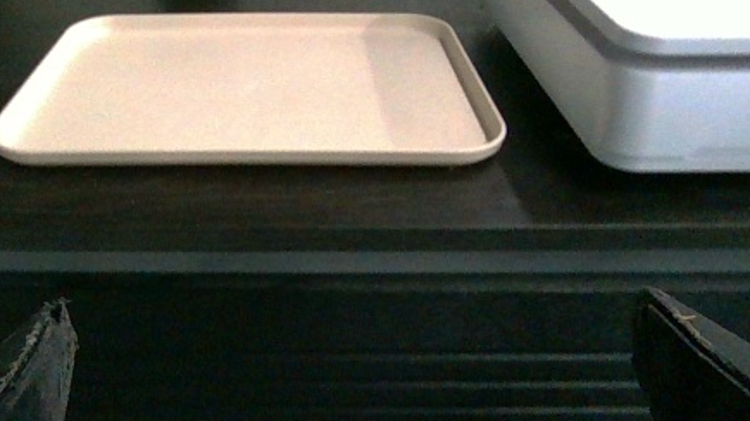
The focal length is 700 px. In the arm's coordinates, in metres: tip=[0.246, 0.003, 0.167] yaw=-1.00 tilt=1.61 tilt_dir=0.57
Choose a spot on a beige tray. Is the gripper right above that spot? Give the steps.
Beige tray: pixel (245, 88)
Where the gripper would land: below the picture
Error right in the picture ~ -0.033 m
Error up in the picture ~ 0.365 m
Picture right, in the arm's axes = (cos(yaw), sin(yaw)) = (cos(-1.00), sin(-1.00)) = (0.540, -0.841)
Picture up, in the arm's axes = (-sin(yaw), cos(yaw)) = (0.841, 0.540)
Move = error right * picture right + error up * picture up = -0.033 * (0.540, -0.841) + 0.365 * (0.841, 0.540) = (0.289, 0.225) m
New position = tip + move = (0.246, 0.003) + (0.289, 0.225) = (0.535, 0.228) m
Length of the move = sqrt(0.289**2 + 0.225**2) = 0.366 m
Lined up (within 0.02 m)? 0.366 >= 0.02, so no
